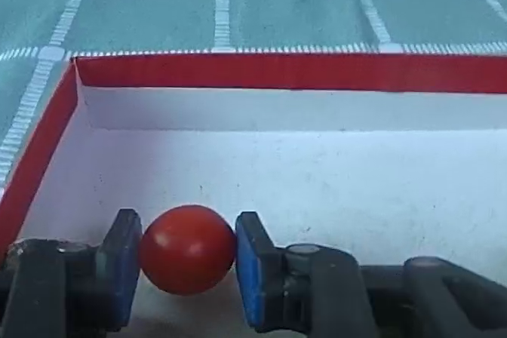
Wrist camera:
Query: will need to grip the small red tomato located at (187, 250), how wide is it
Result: Just about 2.5 centimetres.
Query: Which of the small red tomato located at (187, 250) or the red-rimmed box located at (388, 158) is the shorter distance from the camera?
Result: The small red tomato is the nearer one.
